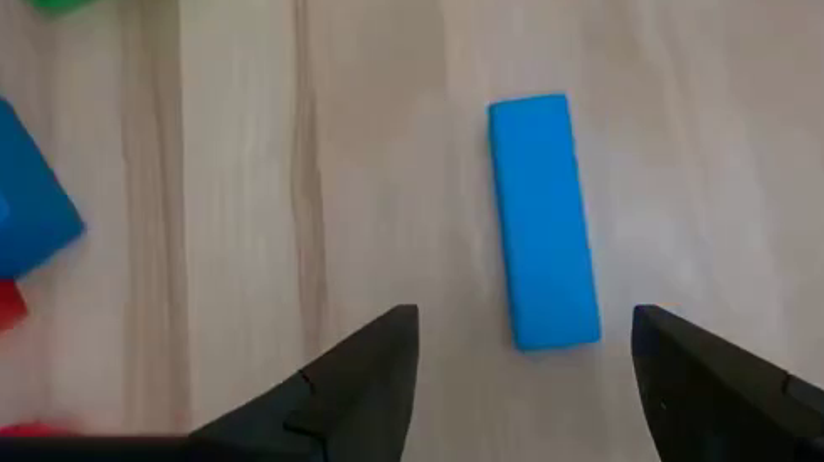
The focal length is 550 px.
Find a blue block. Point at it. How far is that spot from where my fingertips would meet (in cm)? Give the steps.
Where the fingertips would meet: at (529, 324), depth: about 10.9 cm
Blue block: at (535, 172), depth: about 16.4 cm
Ahead = object depth - fingertip depth = 16.4 - 10.9 = 5.5 cm
Right of the fingertips: about 0.7 cm
Down from the fingertips: about -3.6 cm
Distance = sqrt(ahead^2 + right^2 + down^2) = sqrt(5.5^2 + 0.7^2 + (-3.6)^2) = 6.6 cm
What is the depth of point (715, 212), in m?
0.169
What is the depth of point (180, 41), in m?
0.190
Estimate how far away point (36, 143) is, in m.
0.187
